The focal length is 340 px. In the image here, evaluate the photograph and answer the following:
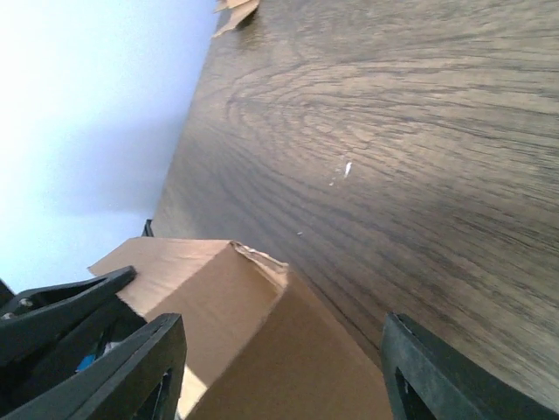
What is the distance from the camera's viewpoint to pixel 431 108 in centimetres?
19.4

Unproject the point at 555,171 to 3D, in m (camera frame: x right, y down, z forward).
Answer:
(0.113, -0.016, 0.137)

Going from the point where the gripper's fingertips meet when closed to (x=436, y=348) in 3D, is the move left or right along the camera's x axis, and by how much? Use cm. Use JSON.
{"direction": "right", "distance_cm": 3.2}

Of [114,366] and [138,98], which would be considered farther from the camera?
[138,98]

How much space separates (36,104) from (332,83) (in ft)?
1.865

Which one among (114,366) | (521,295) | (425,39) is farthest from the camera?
(425,39)

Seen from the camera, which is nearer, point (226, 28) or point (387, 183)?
point (387, 183)

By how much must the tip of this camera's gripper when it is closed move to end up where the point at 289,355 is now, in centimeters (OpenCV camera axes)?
(0.3, 1.7, 2.5)

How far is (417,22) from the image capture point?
0.217 meters

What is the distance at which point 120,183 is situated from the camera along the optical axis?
700 mm

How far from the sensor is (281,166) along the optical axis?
0.320m

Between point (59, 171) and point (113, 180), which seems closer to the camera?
point (59, 171)

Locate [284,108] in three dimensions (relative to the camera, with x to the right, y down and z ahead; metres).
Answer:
(0.006, -0.101, 0.340)

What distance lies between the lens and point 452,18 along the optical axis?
0.196m

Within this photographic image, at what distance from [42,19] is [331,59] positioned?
1.779 feet

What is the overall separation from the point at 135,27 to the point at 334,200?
580 mm

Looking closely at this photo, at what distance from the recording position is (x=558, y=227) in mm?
132

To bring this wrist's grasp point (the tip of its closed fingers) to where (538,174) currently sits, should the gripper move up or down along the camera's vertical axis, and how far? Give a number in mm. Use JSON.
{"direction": "up", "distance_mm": 49}

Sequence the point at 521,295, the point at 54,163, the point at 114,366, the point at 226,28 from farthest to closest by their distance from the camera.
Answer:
the point at 54,163 > the point at 226,28 > the point at 521,295 > the point at 114,366

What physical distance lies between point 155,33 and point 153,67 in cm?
6.0

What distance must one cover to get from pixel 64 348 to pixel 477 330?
0.202 m

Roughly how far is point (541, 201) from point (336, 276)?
0.122 m

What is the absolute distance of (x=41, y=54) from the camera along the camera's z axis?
0.571 m

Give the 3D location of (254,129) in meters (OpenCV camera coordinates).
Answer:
(-0.026, -0.092, 0.387)

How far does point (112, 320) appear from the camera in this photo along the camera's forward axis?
0.629 ft

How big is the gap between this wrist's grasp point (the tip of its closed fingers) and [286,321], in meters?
0.026

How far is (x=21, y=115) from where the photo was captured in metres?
0.587
